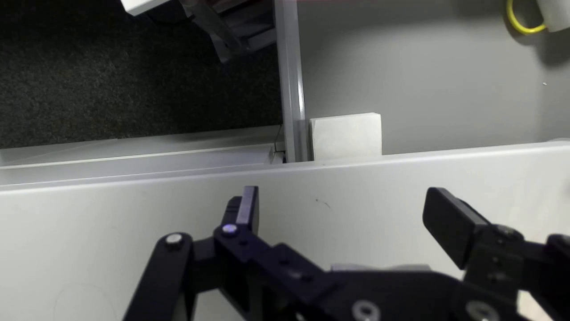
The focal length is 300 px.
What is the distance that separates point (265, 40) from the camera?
1.122 metres

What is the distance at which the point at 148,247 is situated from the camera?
14.41 inches

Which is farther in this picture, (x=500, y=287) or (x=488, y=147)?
(x=488, y=147)

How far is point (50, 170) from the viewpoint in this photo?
513mm

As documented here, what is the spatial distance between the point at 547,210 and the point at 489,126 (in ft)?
0.616

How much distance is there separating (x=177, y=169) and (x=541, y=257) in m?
0.391

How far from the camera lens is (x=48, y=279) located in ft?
1.244

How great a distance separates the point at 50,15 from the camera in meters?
1.209

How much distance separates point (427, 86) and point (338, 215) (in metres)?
0.280

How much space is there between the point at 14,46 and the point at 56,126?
348 mm

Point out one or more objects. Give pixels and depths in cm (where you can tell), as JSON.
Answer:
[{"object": "white block", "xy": [348, 137], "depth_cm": 48.1}, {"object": "open drawer", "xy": [437, 98], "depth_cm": 48.7}, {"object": "yellow-handled mug", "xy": [557, 14]}]

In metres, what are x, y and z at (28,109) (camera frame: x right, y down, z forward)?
(-1.063, -0.212, 1.288)

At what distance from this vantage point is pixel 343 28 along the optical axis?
1.605ft

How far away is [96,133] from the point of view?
128.9cm

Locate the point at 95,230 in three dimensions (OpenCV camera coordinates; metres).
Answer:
(-0.220, 0.084, 0.364)

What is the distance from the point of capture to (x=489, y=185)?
33.8 cm

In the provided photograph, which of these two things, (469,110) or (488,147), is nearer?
(488,147)

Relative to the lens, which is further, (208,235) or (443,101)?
(443,101)
